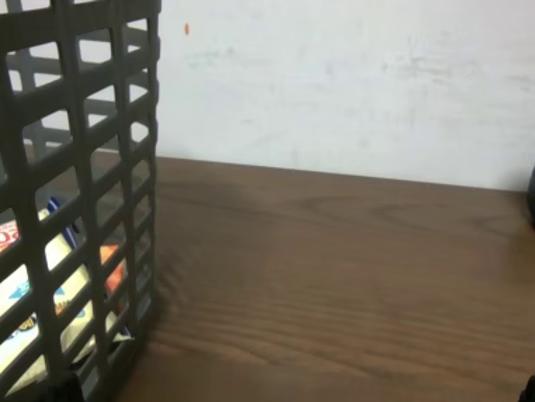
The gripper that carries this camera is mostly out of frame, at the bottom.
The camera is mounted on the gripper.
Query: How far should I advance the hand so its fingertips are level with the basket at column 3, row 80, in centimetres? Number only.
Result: 6.6
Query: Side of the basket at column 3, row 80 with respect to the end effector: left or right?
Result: left
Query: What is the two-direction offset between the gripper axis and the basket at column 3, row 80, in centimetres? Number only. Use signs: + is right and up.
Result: -8.4, 5.5
